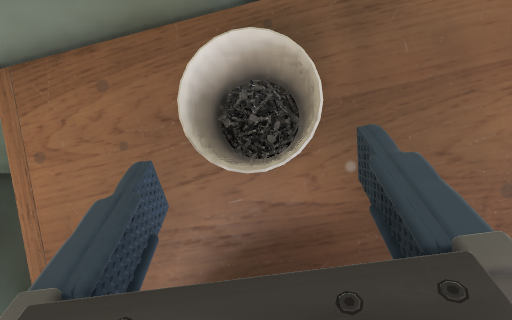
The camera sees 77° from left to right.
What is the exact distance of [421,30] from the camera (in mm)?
261

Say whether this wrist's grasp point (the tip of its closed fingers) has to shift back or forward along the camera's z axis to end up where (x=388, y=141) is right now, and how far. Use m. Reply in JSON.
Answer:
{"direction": "back", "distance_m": 0.029}

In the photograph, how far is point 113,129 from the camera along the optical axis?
0.284m

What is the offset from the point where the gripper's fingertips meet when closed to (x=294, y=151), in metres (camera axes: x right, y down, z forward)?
(0.022, -0.009, 0.031)

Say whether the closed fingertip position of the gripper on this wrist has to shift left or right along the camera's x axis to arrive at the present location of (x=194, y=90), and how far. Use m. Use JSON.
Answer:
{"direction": "left", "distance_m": 0.040}

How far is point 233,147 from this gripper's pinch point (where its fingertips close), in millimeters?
120

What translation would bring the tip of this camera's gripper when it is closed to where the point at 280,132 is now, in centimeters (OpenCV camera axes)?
(1.9, -2.6, 10.3)

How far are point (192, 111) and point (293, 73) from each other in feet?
0.243

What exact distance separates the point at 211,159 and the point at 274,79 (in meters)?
0.104

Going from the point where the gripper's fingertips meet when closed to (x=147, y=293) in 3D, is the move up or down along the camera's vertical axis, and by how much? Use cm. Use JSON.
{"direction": "down", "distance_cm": 2.4}

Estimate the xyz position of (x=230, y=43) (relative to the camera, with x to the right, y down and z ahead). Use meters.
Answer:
(-0.016, -0.072, 0.198)

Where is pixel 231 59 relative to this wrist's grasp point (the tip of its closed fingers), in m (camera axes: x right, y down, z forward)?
(-0.017, -0.073, 0.065)

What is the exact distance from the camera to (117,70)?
28.5 cm

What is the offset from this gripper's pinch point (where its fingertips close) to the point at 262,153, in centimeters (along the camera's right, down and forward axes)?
(0.5, -1.0, 10.3)

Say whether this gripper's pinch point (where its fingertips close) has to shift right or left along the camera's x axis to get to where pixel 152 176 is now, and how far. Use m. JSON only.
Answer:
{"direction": "left", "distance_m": 0.048}

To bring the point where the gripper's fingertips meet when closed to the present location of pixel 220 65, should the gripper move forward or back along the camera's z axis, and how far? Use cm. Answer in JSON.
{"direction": "forward", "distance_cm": 6.5}

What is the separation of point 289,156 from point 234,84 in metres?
0.103

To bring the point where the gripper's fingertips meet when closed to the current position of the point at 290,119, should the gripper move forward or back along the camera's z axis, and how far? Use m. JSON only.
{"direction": "forward", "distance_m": 0.108}

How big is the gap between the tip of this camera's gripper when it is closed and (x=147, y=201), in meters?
0.051

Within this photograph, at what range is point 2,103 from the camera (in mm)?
295
